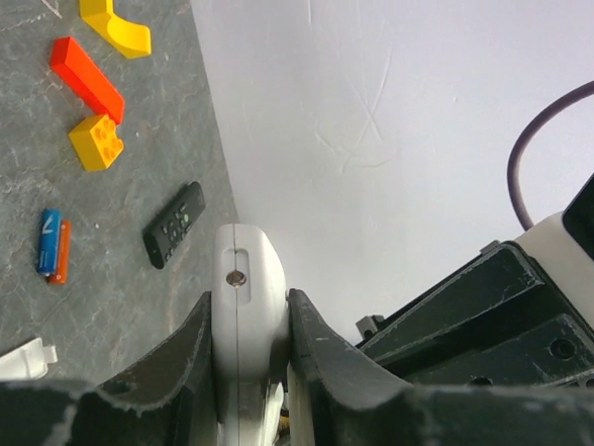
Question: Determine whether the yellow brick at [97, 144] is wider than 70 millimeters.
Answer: nope

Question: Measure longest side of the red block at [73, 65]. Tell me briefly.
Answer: From one end to the other, the red block at [73, 65] is roughly 74 millimeters.

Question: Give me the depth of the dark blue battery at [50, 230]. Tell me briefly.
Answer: The camera sees the dark blue battery at [50, 230] at a depth of 280 millimeters.

